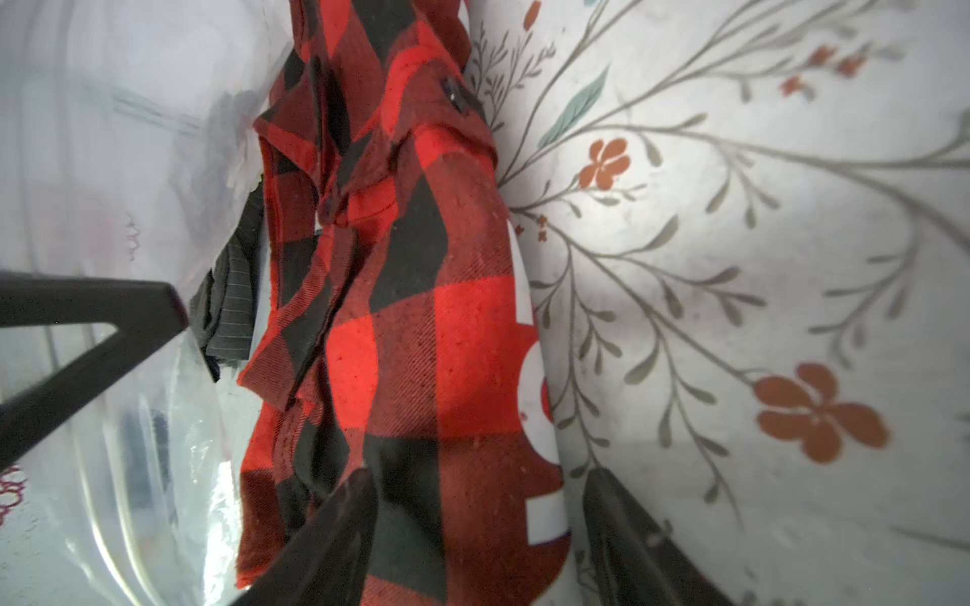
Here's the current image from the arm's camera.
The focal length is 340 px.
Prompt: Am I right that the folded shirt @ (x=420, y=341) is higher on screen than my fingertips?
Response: Yes.

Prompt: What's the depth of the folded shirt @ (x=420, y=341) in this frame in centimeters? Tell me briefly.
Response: 9.7 cm or so.

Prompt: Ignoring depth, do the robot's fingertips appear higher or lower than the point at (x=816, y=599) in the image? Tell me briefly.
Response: In the image, the robot's fingertips appear higher than the point at (x=816, y=599).

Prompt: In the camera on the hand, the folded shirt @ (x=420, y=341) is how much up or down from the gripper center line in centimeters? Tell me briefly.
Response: A correction of 3.4 cm up.

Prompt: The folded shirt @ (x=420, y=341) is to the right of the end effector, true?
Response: No.

